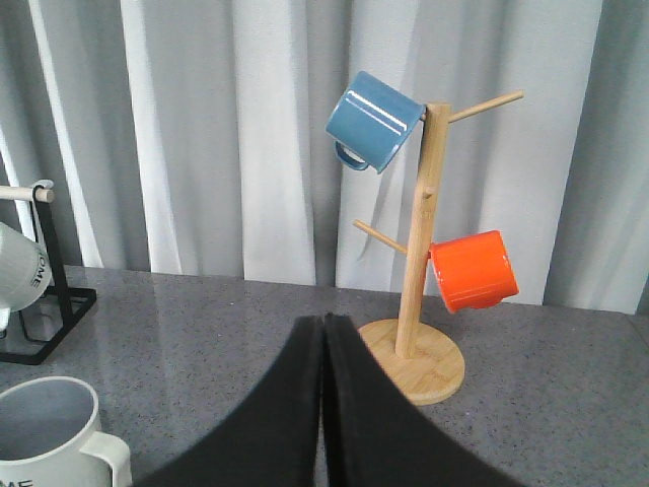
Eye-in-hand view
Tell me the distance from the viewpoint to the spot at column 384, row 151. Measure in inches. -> 17.3 in
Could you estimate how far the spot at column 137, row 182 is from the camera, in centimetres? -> 69.7 cm
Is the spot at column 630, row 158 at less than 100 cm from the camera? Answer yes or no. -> yes
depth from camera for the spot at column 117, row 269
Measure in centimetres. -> 72.6 cm
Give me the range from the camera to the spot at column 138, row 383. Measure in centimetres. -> 52.4 cm
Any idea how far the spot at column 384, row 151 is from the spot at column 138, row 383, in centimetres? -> 34.6 cm
